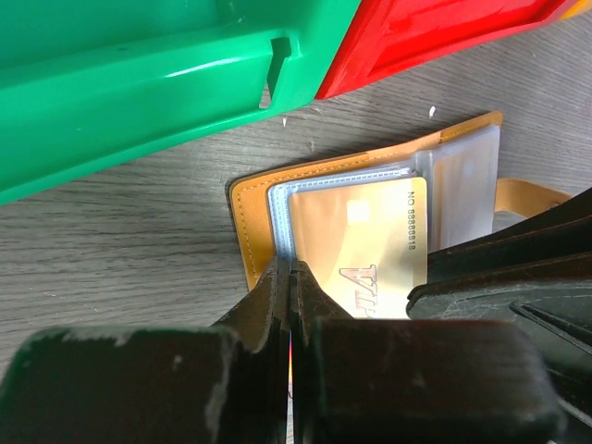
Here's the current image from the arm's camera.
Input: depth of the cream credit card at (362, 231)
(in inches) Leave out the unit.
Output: 5.9
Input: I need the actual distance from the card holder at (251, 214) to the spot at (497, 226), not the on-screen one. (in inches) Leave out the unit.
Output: 6.9
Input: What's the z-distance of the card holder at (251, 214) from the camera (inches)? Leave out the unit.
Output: 5.4
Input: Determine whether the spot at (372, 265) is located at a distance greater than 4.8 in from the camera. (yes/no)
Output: Yes.
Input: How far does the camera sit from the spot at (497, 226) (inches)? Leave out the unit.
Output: 9.2
